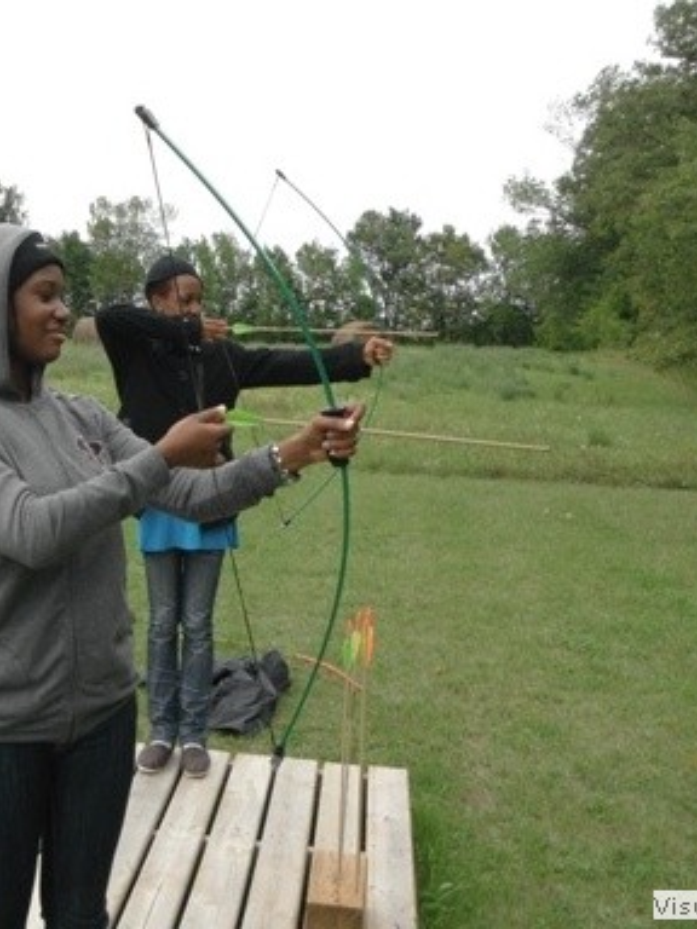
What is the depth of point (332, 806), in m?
3.322
